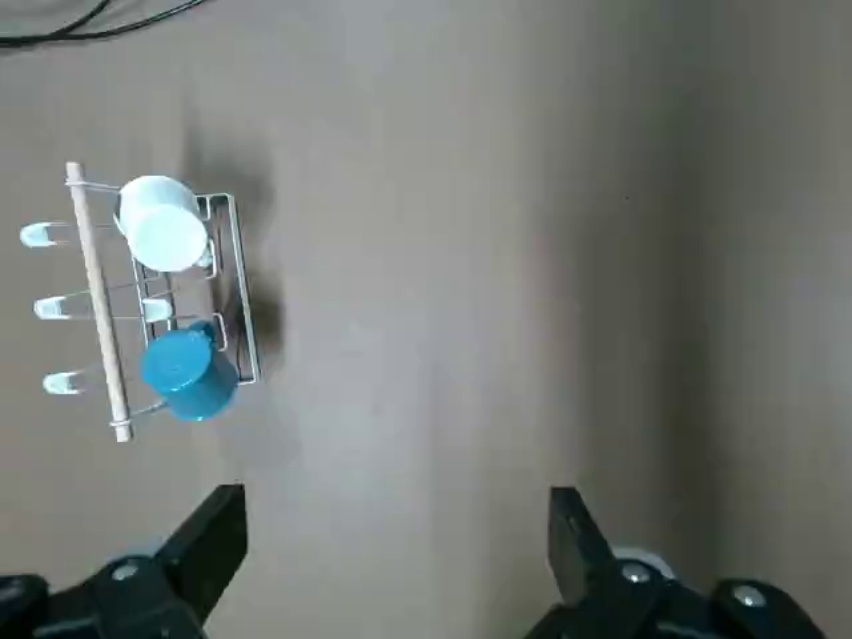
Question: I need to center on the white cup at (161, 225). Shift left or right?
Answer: left

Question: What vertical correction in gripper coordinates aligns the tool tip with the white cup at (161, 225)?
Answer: up: 10.1 cm

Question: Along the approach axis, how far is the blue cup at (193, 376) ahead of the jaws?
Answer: 31.4 cm

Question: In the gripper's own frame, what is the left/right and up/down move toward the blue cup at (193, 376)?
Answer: left: 21.4 cm; down: 3.5 cm

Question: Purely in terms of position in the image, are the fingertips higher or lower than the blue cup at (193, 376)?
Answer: lower

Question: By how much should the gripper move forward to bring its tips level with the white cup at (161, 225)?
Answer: 30.7 cm

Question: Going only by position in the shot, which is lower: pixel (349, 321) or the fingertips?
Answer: the fingertips

